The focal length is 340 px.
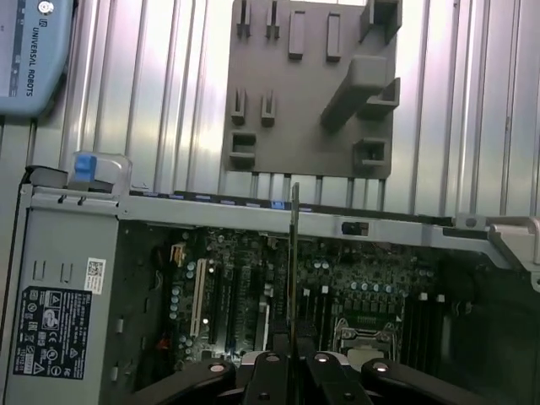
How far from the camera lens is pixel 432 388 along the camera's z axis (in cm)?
9.6

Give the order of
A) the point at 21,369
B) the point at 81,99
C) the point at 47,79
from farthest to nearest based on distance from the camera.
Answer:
the point at 81,99 → the point at 47,79 → the point at 21,369

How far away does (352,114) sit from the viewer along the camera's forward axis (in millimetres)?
365

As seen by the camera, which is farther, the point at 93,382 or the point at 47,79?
the point at 47,79

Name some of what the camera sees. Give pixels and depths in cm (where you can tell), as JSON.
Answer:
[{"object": "ram", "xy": [294, 270]}, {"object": "motherboard", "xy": [253, 287], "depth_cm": 38.8}]

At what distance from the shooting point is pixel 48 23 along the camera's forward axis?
1.238 ft

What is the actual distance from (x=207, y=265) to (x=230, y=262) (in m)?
0.027

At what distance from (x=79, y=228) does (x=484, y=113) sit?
1.553ft

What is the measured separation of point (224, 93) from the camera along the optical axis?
0.415m

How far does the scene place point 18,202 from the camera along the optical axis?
23.8 centimetres

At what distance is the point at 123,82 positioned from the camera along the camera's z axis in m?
0.412

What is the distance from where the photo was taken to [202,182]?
410mm

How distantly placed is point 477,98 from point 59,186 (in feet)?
1.577

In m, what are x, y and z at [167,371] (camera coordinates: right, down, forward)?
(-0.109, 0.177, 0.357)

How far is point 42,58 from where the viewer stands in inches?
14.77

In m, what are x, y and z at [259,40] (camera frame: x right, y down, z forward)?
(-0.011, -0.206, 0.412)

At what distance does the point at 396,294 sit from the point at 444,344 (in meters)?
0.080

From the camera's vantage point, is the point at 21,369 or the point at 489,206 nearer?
the point at 21,369
